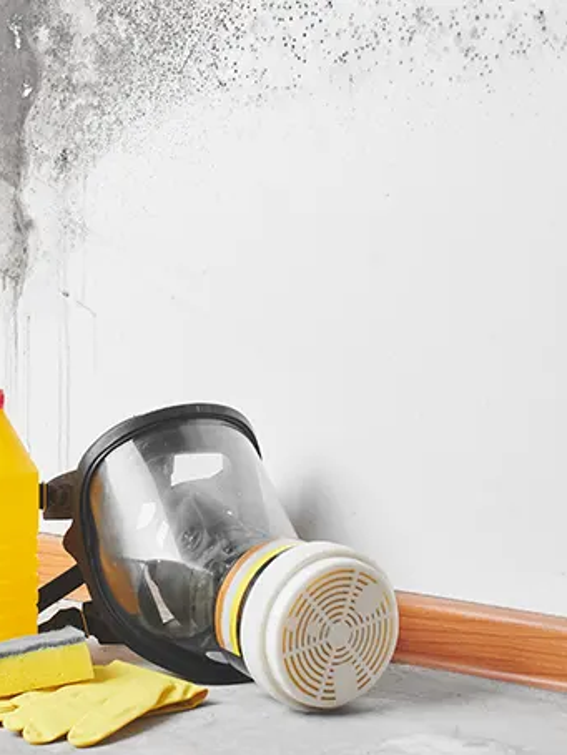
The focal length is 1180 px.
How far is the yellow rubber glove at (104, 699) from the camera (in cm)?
124.5
